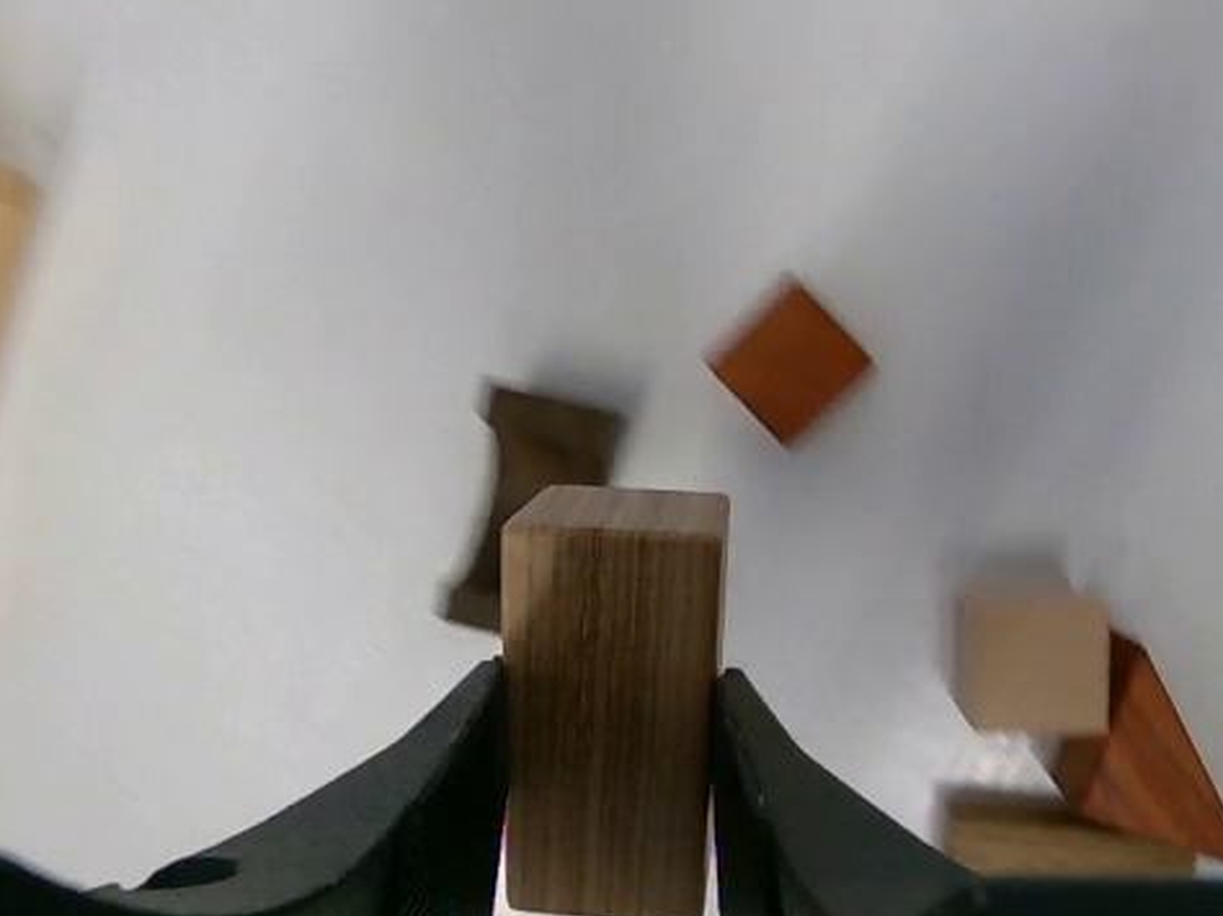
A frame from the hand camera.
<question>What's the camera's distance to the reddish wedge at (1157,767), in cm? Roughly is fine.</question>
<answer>around 23 cm</answer>
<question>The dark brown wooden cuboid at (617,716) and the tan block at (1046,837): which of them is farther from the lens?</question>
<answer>the tan block</answer>
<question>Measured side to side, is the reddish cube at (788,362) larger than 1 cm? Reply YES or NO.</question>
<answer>YES</answer>
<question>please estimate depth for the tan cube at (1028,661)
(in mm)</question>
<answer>around 235 mm</answer>
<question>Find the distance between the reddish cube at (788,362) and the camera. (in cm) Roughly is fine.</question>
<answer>around 25 cm</answer>
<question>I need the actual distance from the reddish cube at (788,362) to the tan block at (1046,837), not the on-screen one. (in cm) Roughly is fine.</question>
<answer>around 13 cm</answer>
